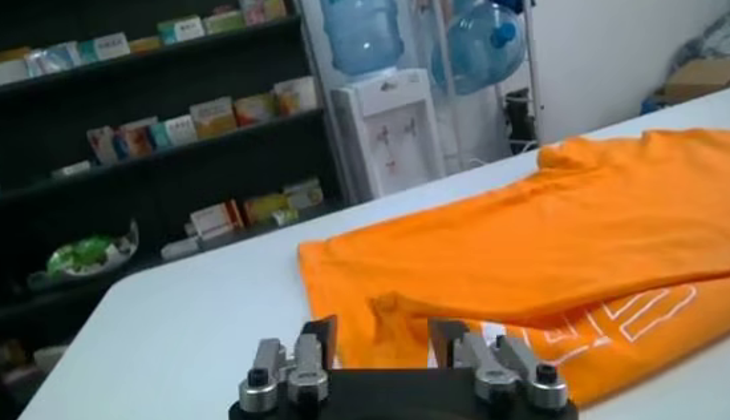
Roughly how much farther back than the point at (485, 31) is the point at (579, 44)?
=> about 21.3 inches
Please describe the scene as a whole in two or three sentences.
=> An orange garment with white markings lies on a white table, and the jaws of a gripper are visible at the bottom edge of the view. Behind the table, dark shelves hold a variety of small boxes and packages. A white water dispenser with a blue bottle stands beside the shelves, near a rack holding another large bottle.
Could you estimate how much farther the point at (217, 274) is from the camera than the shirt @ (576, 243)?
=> about 5.2 inches
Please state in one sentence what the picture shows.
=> The picture shows a gripper in front of an orange garment lying on a white table, with dark shelves and a water dispenser in the background.
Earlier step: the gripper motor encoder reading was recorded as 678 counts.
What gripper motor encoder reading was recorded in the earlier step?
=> The recorded gripper motor encoder reading was 678 counts.
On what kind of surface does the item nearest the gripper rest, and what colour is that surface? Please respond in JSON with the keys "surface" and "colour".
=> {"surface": "table", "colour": "white"}
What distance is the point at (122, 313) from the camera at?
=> about 18.8 inches
